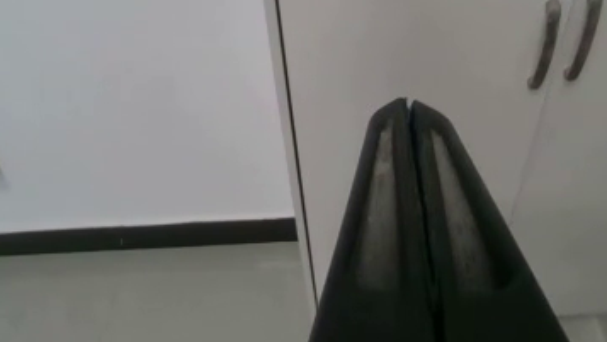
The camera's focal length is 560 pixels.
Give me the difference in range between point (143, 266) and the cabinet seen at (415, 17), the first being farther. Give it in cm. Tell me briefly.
How much farther point (143, 266) is than the cabinet seen at (415, 17) from the camera: 63.1 cm.
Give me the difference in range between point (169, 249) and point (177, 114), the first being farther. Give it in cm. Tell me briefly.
How much farther point (169, 249) is than point (177, 114) from the camera: 22.7 cm.
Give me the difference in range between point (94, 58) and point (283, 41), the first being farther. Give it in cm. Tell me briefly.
How much farther point (94, 58) is than point (283, 41) from the camera: 34.2 cm.
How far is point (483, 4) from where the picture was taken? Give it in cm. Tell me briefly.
Along the camera's viewing axis, point (483, 4) is 40.0 cm out.
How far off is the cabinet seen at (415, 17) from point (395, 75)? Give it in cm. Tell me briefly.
The straight-line distance between point (395, 75) and the cabinet seen at (415, 17) is 5.5 cm.
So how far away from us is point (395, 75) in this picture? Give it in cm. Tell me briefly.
From the viewpoint of this photo, point (395, 75) is 44.8 cm away.
